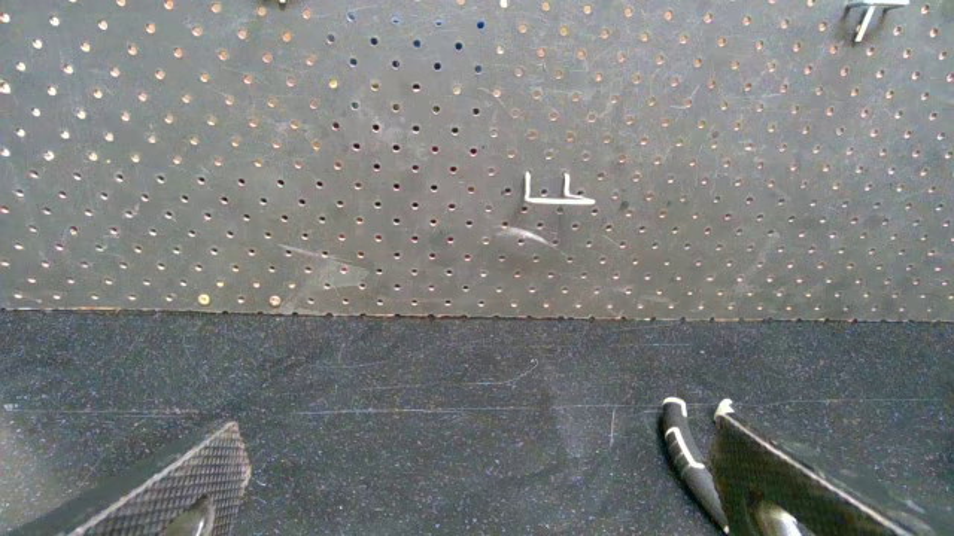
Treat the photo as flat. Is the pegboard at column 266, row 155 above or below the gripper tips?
above
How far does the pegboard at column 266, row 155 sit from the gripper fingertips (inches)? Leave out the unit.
11.0
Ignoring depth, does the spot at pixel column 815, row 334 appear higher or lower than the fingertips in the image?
higher
